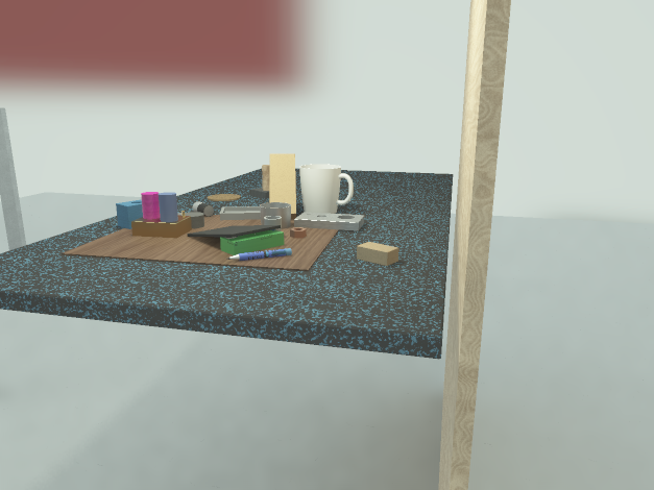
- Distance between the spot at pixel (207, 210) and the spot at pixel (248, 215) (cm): 9cm
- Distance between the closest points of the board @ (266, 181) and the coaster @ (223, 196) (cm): 3cm
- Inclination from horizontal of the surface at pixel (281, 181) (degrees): 46 degrees
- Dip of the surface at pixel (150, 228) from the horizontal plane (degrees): 90 degrees
